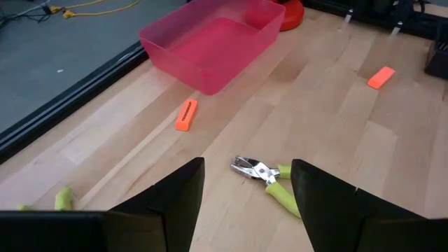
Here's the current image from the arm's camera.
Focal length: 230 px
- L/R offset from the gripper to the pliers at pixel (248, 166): 0.019 metres to the right
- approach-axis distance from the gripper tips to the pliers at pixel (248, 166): 0.178 metres
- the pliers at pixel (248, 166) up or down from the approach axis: down
